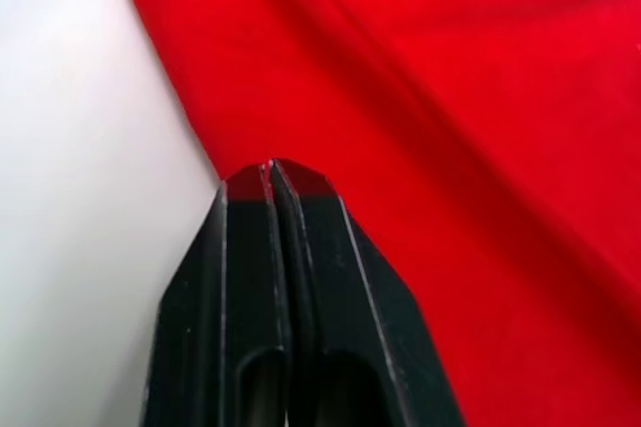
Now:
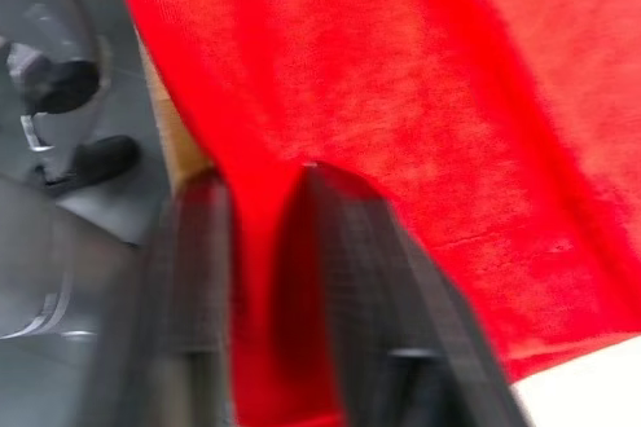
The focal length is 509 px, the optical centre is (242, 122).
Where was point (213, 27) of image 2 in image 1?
moved
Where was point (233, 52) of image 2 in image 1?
moved
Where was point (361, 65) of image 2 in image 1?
moved
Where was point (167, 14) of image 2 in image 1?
moved
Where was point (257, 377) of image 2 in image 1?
out of view
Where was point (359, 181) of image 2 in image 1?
on the gripper
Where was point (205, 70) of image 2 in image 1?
moved
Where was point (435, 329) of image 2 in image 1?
on the gripper
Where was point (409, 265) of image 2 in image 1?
on the gripper
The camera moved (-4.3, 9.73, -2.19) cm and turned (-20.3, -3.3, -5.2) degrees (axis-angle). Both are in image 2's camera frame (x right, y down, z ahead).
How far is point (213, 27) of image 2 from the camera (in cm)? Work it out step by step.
In image 1: it moved, so can't triangulate
Depth ≈ 10.3 cm
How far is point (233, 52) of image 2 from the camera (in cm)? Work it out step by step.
In image 1: it moved, so can't triangulate
Depth ≈ 10.2 cm
